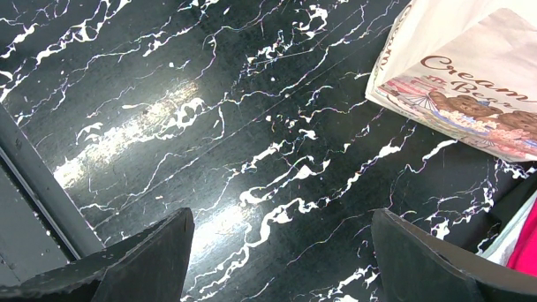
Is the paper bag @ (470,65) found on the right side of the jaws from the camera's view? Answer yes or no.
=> yes
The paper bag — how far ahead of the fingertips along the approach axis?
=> About 5.1 inches along the axis.
